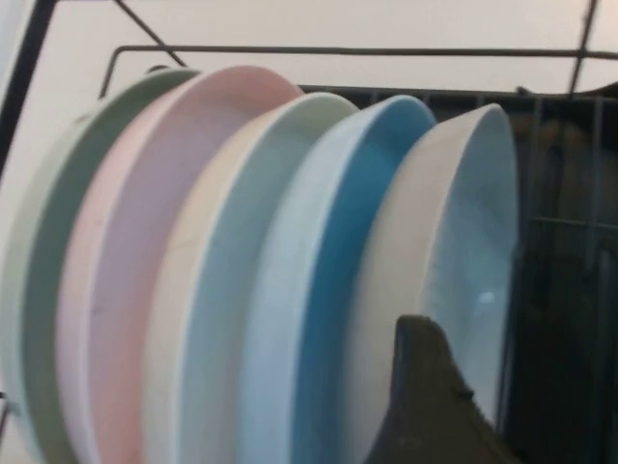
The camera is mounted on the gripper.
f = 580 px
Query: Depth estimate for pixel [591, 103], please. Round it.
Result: 30 cm
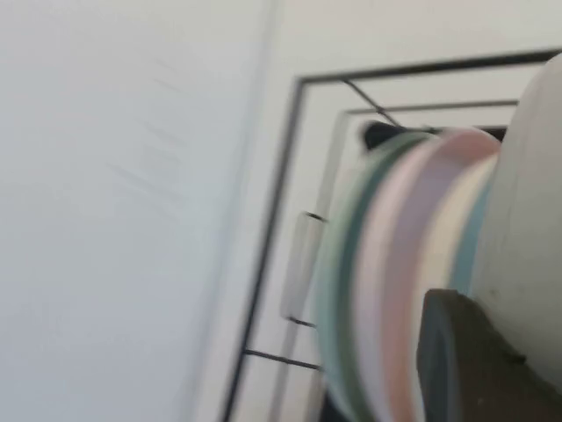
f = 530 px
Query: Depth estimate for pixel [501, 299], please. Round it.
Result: 11 cm
